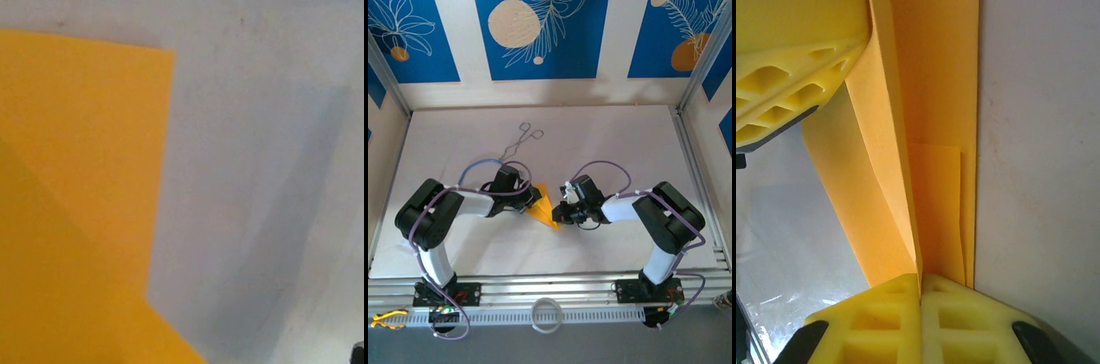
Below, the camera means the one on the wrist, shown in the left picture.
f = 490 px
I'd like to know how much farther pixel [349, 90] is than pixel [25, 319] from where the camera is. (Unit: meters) 0.163 meters
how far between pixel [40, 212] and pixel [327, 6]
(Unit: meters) 0.148 meters
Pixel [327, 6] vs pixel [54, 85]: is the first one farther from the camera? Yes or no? Yes
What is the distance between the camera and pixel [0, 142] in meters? 0.069 meters
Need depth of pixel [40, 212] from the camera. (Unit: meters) 0.075 meters
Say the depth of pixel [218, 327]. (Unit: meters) 0.167 meters
